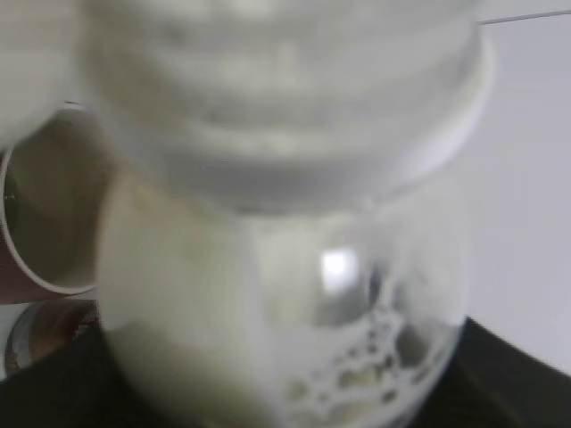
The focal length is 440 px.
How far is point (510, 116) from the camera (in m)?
0.376
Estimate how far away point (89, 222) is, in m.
0.211
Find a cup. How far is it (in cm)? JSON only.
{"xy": [56, 174], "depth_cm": 21.5}
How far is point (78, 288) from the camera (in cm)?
17.6
